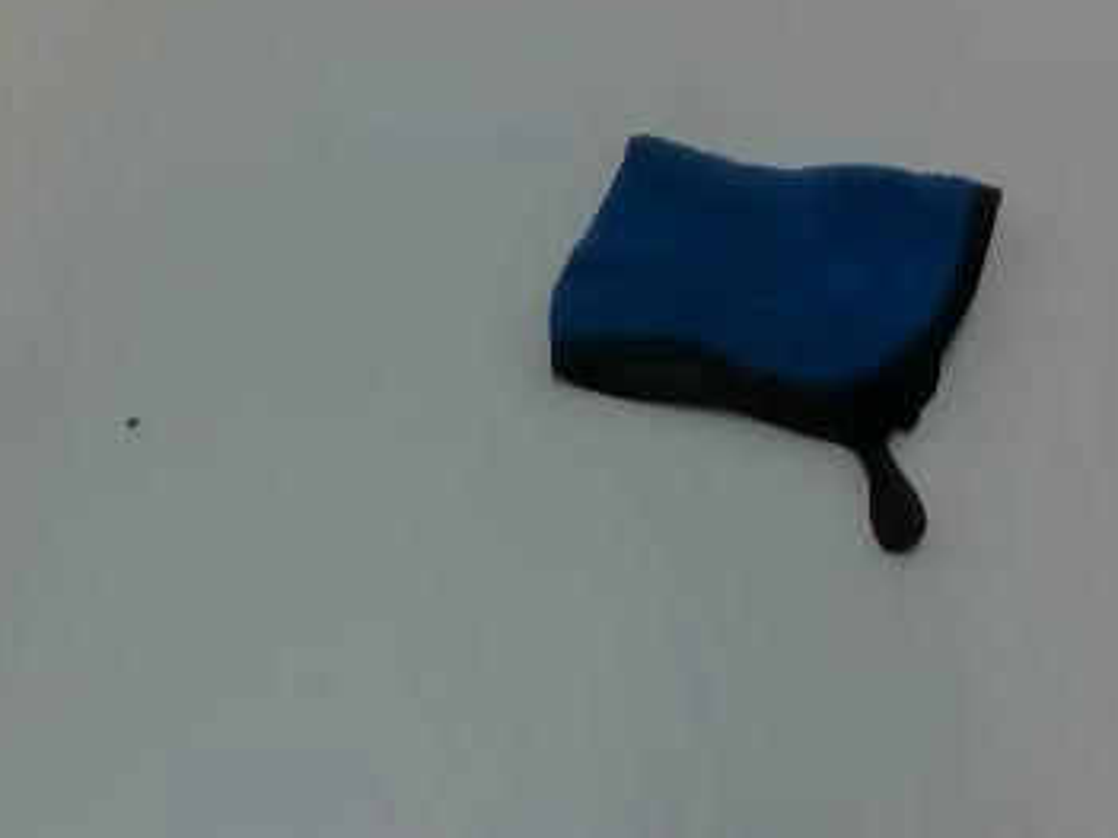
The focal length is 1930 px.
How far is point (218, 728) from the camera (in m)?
0.54
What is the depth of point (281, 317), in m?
0.62
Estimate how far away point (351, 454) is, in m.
0.59
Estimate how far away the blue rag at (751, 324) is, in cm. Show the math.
Real size: about 11.7 cm
Edges: (559, 281), (938, 366)
Size in the image = sqrt((938 - 559)^2 + (366 - 281)^2) = 388 px
Distance = focal length * real size / size in the image = 1930 * 11.7 / 388 = 58.2 cm
